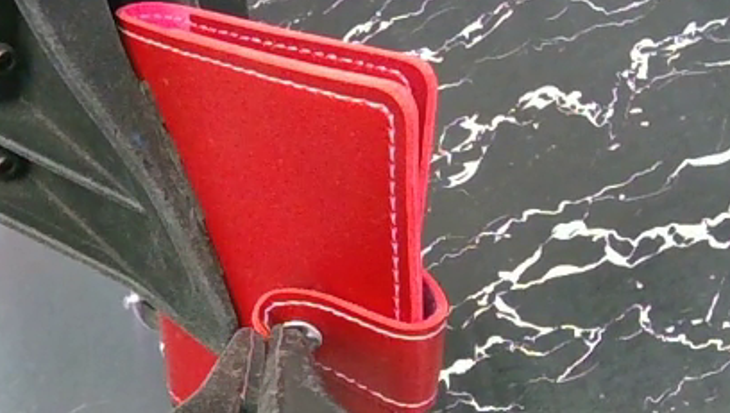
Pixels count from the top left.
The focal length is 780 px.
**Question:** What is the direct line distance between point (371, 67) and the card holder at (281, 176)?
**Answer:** 0.025 meters

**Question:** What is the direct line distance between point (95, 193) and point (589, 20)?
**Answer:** 0.474 meters

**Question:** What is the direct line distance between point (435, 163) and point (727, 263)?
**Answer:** 0.206 meters

